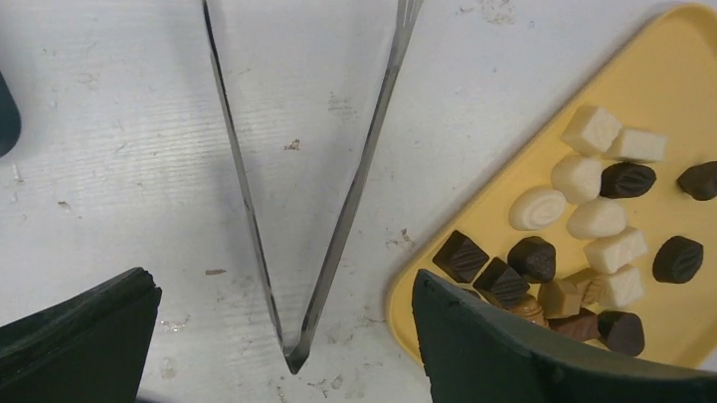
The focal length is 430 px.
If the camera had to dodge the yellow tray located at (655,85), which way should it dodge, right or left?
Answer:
Left.
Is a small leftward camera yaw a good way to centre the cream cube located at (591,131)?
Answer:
No.
